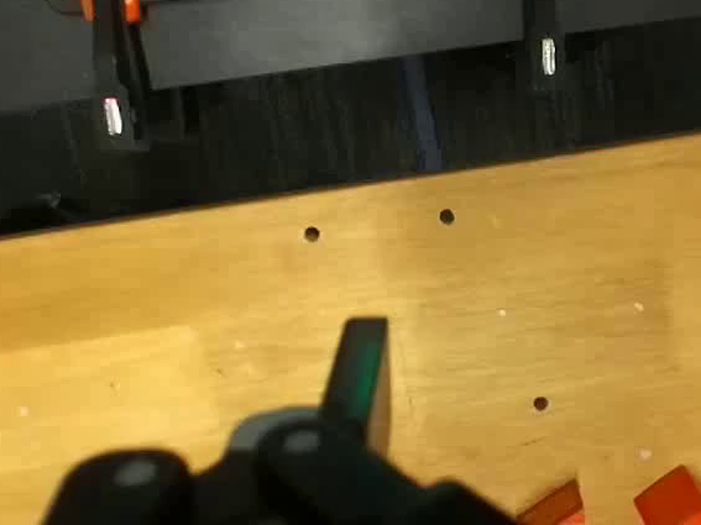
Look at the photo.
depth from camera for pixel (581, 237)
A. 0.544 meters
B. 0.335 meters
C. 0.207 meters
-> A
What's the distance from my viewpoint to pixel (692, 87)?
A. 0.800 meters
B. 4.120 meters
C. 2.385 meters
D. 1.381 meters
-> D
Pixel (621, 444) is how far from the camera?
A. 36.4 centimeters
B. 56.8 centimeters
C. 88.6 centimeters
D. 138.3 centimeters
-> B
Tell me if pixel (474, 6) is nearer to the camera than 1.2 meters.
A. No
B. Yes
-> B
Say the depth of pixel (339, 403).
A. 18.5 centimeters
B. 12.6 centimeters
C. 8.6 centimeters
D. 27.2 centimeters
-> B
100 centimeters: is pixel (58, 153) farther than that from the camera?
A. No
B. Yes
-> B
